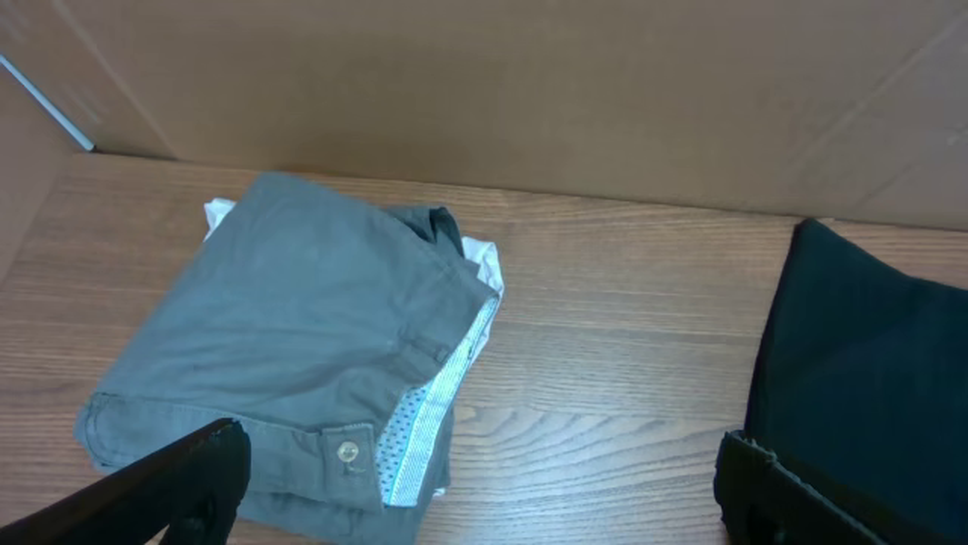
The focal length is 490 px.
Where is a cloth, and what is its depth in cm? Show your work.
Pixel: (313, 317)
Opposite edges: (241, 514), (335, 194)
Apparent size = √((335 − 241)² + (514 − 194)²) = 334 px
True size ≈ 26.6 cm
Distance from the camera = focal length × true size / apparent size = 490 × 26.6 / 334 = 39.0 cm
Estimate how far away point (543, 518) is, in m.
0.436
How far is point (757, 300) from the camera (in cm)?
55.3
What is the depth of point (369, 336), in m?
0.410
